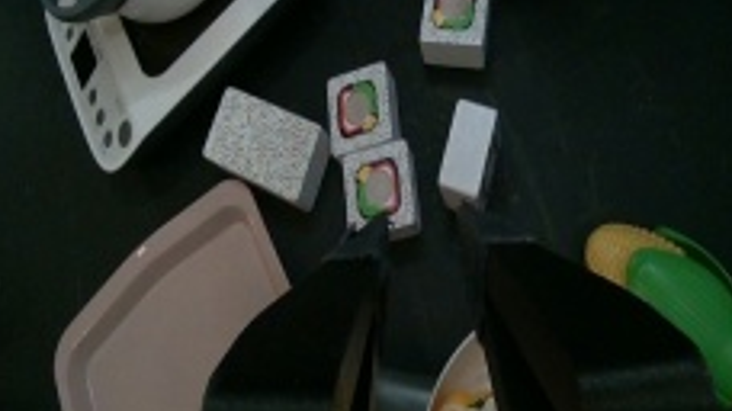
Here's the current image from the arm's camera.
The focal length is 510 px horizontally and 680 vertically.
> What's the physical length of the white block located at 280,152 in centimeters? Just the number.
7.3
